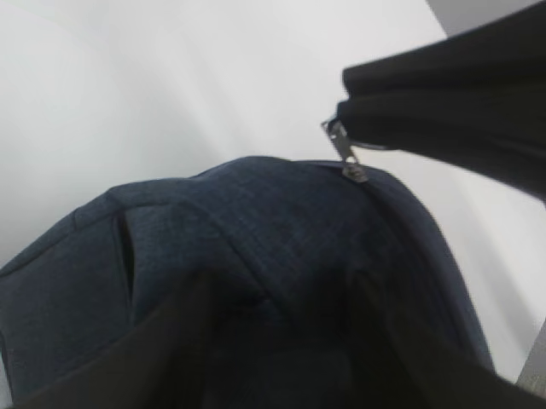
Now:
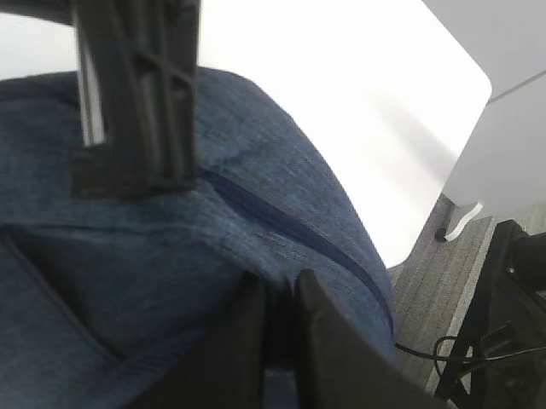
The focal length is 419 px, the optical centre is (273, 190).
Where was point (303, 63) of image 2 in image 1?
[417, 188]
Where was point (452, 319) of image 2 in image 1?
out of view
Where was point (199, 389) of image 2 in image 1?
on the gripper
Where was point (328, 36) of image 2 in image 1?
[441, 168]
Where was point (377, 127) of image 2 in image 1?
[473, 275]
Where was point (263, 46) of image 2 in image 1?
[386, 160]
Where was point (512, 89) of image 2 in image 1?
out of view
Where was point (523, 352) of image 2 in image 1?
out of view
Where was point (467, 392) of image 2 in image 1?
out of view
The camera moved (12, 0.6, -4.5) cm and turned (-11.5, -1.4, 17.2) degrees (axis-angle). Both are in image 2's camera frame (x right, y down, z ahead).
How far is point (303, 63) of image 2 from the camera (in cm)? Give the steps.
In image 1: (417, 188)
Lens distortion: small
With the camera's turn undone = (417, 188) rotated by (11.5, 1.4, -17.2) degrees = (413, 57)
Parallax in x = 413 - 303 = 110 px
Pixels from centre = 413 - 273 = 140 px
Depth = (focal length · move right - pixels from centre · move ahead) / parallax = (419 · 12 - 140 · (-4.5)) / 110 = (5028 - (-630)) / 110 = 5658 / 110 = 51.4 cm
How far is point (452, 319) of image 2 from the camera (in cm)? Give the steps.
In image 1: out of view, so can't triangulate
Depth by eye ≈ 153.9 cm
